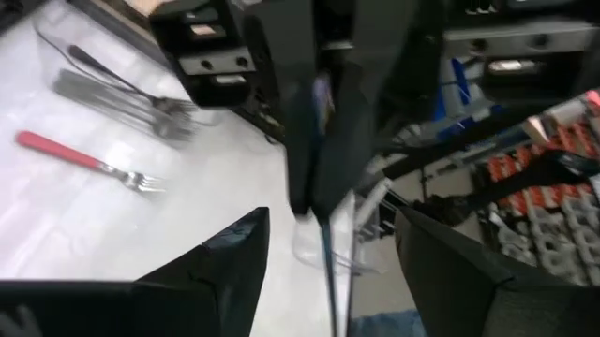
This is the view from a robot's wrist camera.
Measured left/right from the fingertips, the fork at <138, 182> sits 10 inches left.
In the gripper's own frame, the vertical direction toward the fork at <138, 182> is down.
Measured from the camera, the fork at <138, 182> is 18 inches away.
